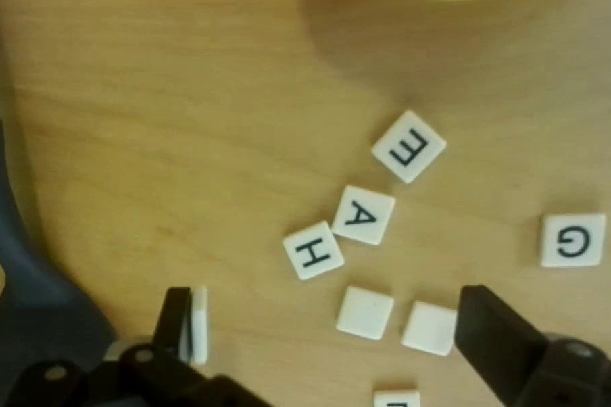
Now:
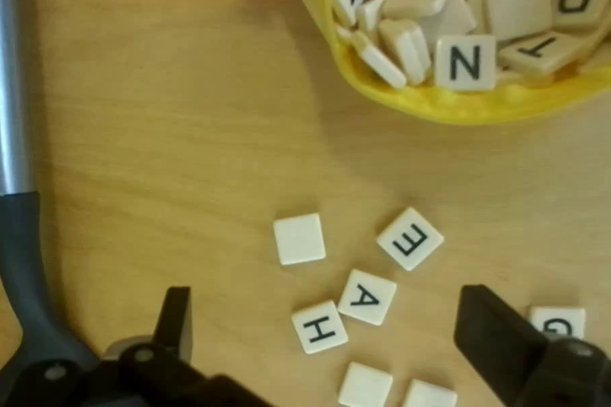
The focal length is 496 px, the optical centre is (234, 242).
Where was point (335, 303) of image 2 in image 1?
[329, 223]
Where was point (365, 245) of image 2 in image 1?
[359, 157]
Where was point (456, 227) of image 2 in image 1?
[460, 130]
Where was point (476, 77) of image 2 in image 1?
out of view
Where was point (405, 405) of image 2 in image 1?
[408, 330]
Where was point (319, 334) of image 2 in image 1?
[313, 258]
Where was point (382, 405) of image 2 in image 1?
[383, 330]
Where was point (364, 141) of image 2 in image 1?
[354, 37]
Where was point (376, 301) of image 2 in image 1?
[373, 219]
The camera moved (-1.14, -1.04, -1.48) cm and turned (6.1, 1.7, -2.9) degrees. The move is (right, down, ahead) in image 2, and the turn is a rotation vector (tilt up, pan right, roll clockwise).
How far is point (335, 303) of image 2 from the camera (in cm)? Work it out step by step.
Match in image 1: (329, 223)
Lens distortion: small
Without the rotation = (329, 223) rotated by (-6.1, -1.7, 2.9) degrees = (314, 280)
Shift in y = 280 - 303 = -23 px
Pixels from centre = 280 - 242 = 38 px
Depth = (focal length * move down - pixels from centre * move ahead) / shift = (496 * (-1.04) - 38 * (-1.48)) / (-23) = (-515.84 - (-56.24)) / (-23) = -459.6 / (-23) = 20.0 cm
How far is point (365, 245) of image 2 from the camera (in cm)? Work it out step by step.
Match in image 1: (359, 157)
Lens distortion: small
Without the rotation = (359, 157) rotated by (-6.1, -1.7, 2.9) degrees = (345, 217)
Shift in y = 217 - 245 = -28 px
Pixels from centre = 217 - 242 = -25 px
Depth = (focal length * move down - pixels from centre * move ahead) / shift = (496 * (-1.04) - (-25) * (-1.48)) / (-28) = (-515.84 - 37) / (-28) = -552.84 / (-28) = 19.7 cm
